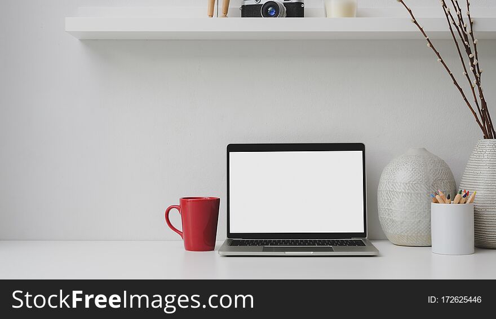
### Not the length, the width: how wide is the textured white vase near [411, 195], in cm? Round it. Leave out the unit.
15

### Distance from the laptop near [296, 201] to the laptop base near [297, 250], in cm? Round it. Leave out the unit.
17

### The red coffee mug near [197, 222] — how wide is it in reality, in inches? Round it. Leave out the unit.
4

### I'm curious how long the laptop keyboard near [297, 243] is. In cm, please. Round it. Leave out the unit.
28

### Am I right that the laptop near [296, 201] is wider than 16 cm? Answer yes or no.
yes

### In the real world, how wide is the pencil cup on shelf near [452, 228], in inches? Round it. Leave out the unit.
3

